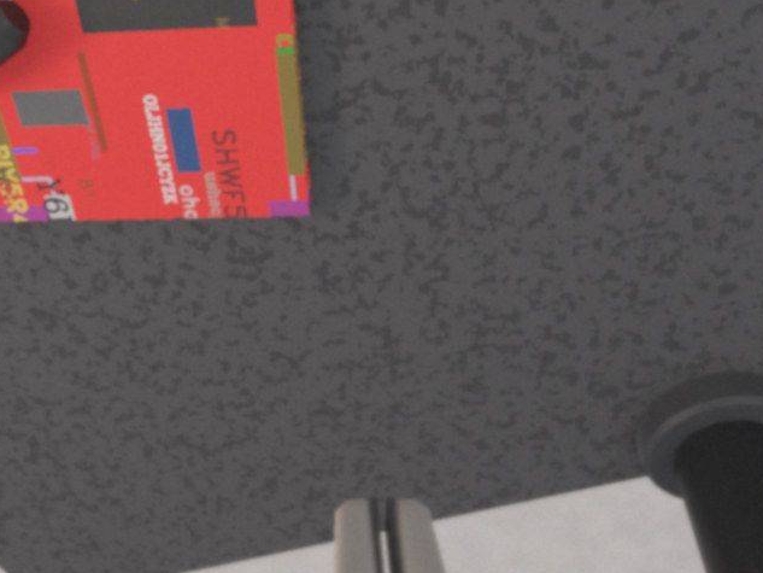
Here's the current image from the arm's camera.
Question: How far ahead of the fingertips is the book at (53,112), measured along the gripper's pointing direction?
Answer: 12.0 in

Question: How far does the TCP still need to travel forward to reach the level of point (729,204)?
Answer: 11.7 in

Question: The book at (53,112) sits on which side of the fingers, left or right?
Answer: left

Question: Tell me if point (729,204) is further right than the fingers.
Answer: yes

